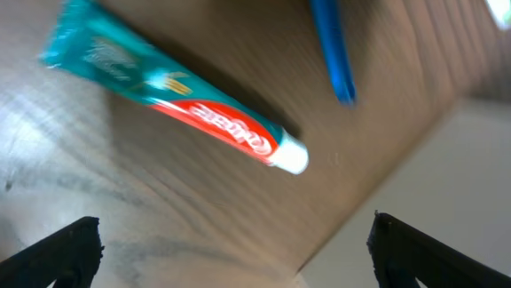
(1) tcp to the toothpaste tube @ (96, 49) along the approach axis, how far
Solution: 6.0 cm
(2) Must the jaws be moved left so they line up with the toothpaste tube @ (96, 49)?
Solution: Yep
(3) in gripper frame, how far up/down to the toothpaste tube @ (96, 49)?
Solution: Up: 4.8 cm
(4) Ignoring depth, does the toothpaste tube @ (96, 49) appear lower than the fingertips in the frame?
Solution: Nope
